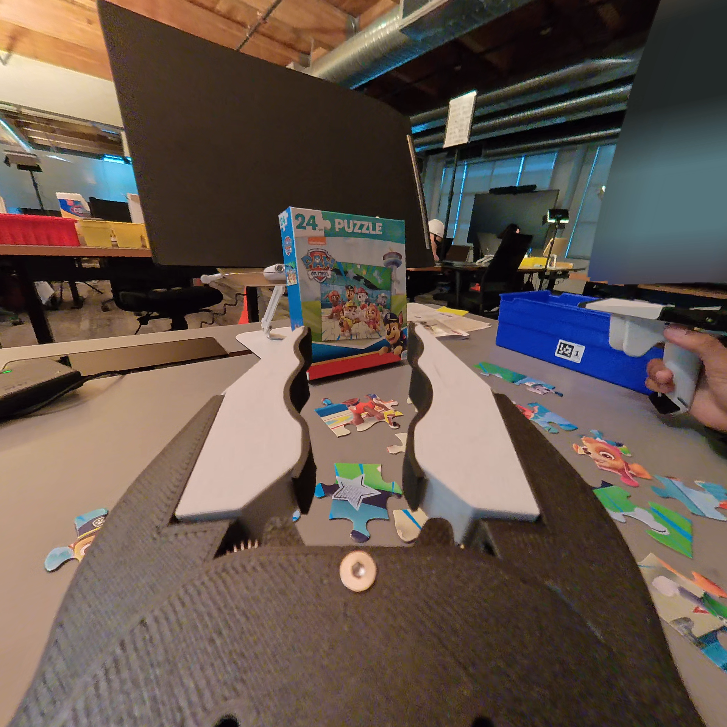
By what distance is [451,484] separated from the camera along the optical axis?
0.224 ft

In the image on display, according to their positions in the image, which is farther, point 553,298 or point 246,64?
point 553,298

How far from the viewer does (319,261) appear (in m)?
0.385

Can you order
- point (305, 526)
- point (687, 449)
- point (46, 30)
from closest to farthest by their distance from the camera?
point (305, 526) → point (687, 449) → point (46, 30)

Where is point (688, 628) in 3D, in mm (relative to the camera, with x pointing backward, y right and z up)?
(-168, 179, -146)

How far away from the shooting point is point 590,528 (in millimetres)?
60

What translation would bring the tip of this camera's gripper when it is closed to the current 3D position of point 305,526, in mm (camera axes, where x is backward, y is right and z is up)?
(-58, -40, -127)

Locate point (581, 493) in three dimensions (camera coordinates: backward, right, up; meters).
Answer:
(-0.067, 0.047, -0.028)

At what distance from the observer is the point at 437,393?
9.5 cm

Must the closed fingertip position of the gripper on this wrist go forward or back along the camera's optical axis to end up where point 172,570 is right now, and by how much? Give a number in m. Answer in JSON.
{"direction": "back", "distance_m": 0.099}

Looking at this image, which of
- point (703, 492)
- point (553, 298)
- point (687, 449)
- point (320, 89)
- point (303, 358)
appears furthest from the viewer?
point (553, 298)

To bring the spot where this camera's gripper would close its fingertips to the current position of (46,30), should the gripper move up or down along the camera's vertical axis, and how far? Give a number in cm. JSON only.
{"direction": "up", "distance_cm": 408.5}

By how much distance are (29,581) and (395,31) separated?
417.2 cm

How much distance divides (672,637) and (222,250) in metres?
0.489

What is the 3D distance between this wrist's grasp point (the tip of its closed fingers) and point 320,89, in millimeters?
508

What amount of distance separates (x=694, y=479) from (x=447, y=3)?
11.583 feet

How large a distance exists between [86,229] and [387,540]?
169.1cm

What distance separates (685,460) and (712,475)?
0.069ft

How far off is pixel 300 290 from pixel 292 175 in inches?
7.29

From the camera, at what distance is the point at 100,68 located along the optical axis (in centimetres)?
426.2

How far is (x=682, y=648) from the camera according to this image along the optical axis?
0.159 m

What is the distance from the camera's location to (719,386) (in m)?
0.301

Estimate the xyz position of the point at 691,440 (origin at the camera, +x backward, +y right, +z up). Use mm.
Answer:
(-346, 373, -87)

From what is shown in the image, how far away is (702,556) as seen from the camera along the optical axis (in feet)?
0.690

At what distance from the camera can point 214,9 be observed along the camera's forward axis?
374.3cm

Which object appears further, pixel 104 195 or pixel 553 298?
pixel 104 195

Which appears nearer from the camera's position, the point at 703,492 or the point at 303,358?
the point at 303,358
